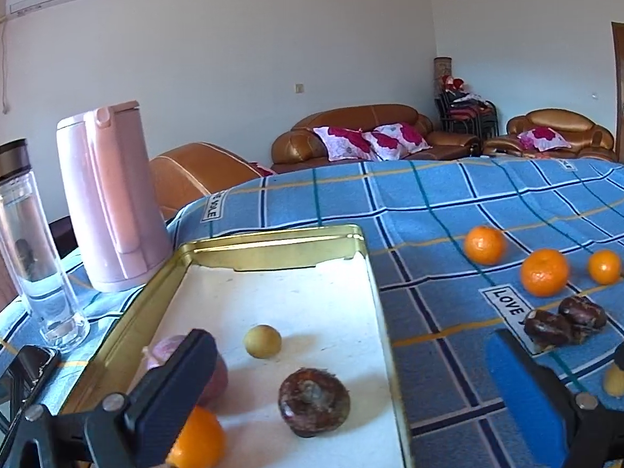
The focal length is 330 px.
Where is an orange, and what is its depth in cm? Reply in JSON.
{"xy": [197, 443], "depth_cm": 12.8}
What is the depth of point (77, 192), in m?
0.287
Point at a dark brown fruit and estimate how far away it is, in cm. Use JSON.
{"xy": [313, 402], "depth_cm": 16.0}
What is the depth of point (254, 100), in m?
2.516
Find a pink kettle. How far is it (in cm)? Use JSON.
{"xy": [110, 200], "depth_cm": 26.6}
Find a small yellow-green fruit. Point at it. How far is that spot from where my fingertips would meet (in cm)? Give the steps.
Where the fingertips would meet: at (348, 324), depth ~ 13.1 cm
Small yellow-green fruit: at (263, 340), depth ~ 21.8 cm
Forward = object depth - fingertip depth = 21.8 - 13.1 = 8.7 cm
Right of the fingertips ~ -6.0 cm
Down from the fingertips ~ 3.7 cm
Distance = sqrt(forward**2 + right**2 + down**2) = sqrt(8.7**2 + (-6.0)**2 + 3.7**2) = 11.2 cm
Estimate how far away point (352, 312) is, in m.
0.270
